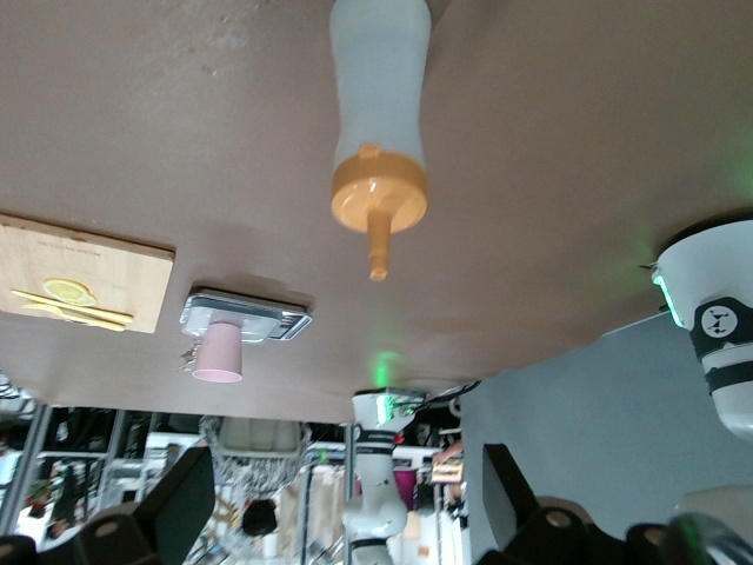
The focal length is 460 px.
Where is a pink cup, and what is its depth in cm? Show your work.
Location: (220, 353)
Edges: (217, 323), (217, 381)
Size in pixels = 381 − 323 = 58 px
Real size ≈ 9.5 cm
Distance = focal length × real size / size in pixels = 460 × 9.5 / 58 = 75.3 cm
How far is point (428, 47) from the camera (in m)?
0.34
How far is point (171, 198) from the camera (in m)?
0.51
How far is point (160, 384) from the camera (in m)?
1.34
